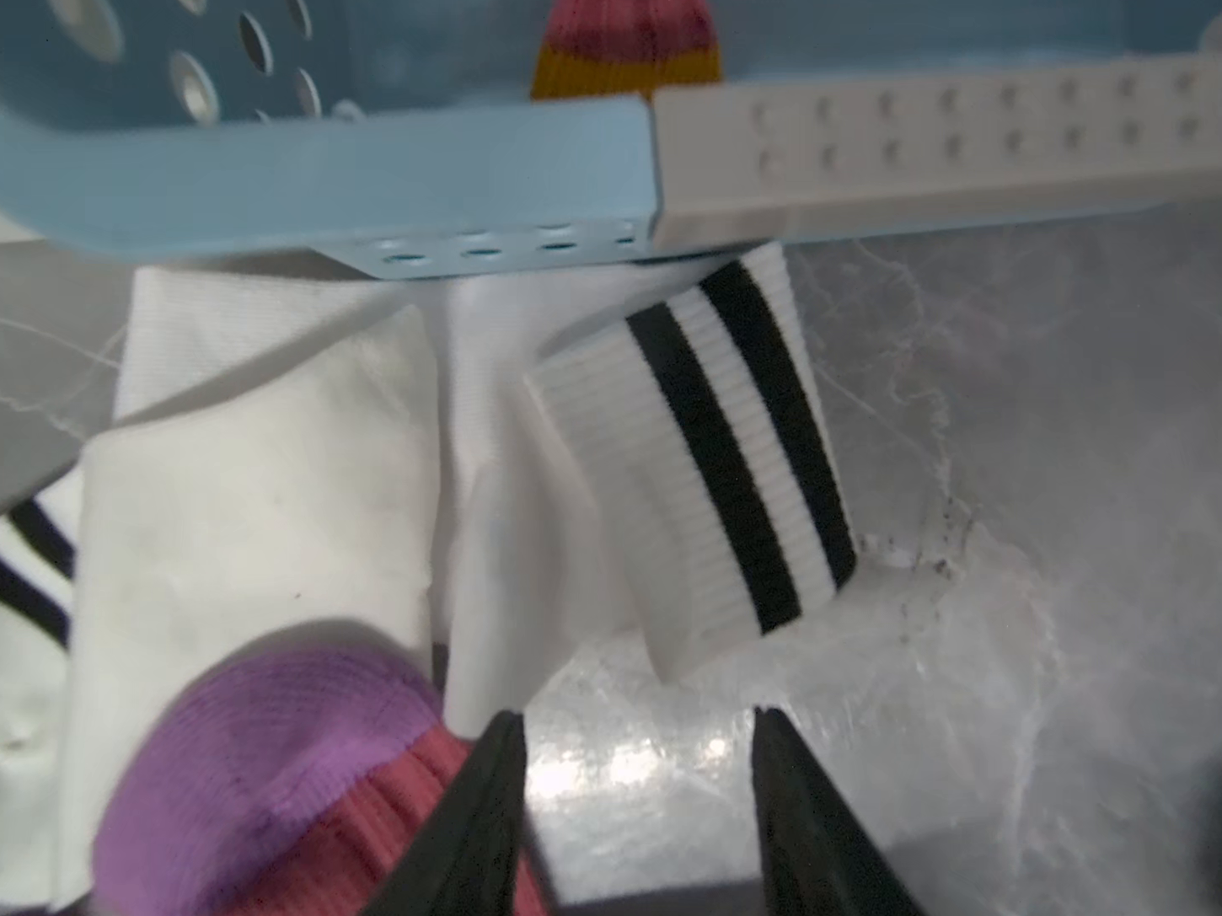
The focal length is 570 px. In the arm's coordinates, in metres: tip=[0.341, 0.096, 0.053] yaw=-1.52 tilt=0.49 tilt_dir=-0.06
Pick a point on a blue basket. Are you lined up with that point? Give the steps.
Blue basket: at (72, 40)
Going straight down, the gripper lands at: (615, 646)
Error right in the picture ≈ -0.062 m
Error up in the picture ≈ 0.085 m
Picture right, in the arm's axes = (cos(yaw), sin(yaw)) = (cos(-1.52), sin(-1.52)) = (0.051, -0.999)
Picture up, in the arm's axes = (-sin(yaw), cos(yaw)) = (0.999, 0.051)
Move = error right * picture right + error up * picture up = -0.062 * (0.051, -0.999) + 0.085 * (0.999, 0.051) = (0.082, 0.066) m
Goal = tip + move = (0.341, 0.096) + (0.082, 0.066) = (0.423, 0.162) m
Distance to move = sqrt(0.082^2 + 0.066^2) = 0.105 m
Lined up (within 0.02 m)? 0.105 >= 0.02, so no
